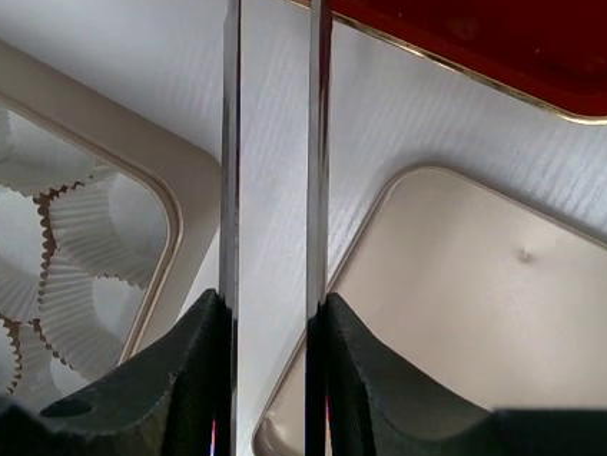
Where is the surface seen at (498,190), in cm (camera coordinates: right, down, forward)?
(8.1, -1.6, 23.6)

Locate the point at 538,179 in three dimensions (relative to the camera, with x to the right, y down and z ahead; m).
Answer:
(0.096, -0.020, 0.232)

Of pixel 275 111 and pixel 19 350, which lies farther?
pixel 19 350

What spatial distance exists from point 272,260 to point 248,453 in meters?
0.12

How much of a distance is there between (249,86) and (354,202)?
2.71 inches

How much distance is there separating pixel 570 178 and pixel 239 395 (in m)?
0.19

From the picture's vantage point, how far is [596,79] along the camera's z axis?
0.708 feet

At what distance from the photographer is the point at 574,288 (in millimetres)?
241

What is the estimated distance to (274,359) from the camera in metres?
0.28

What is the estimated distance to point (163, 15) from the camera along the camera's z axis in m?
0.24

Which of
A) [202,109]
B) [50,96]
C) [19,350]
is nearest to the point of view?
[50,96]

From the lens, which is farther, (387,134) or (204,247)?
(204,247)

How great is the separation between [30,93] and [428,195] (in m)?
0.17

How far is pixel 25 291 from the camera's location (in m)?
0.28

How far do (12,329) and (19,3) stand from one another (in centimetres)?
15.7

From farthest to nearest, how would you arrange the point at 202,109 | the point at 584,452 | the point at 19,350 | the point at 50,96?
1. the point at 19,350
2. the point at 202,109
3. the point at 50,96
4. the point at 584,452

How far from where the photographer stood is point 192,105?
25.4cm

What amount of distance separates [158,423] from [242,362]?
22.5 cm

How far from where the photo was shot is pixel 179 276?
23.9cm

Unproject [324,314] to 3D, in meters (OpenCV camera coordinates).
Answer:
(0.005, 0.020, 0.129)

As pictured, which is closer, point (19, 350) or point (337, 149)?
point (337, 149)

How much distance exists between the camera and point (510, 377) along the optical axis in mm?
258

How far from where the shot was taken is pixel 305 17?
0.23 metres
